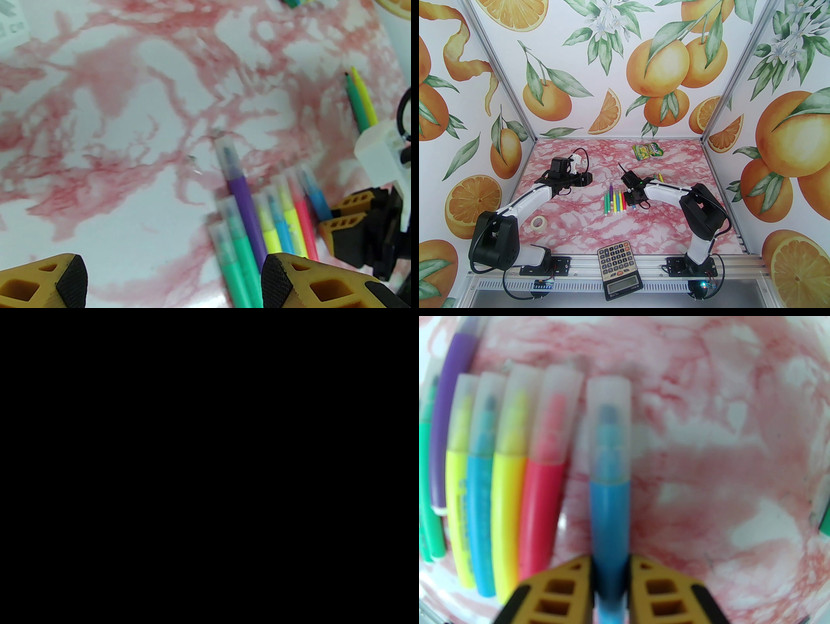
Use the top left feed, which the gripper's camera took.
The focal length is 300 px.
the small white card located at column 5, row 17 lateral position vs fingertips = 11.1 centimeters left
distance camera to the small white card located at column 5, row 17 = 18.4 centimeters
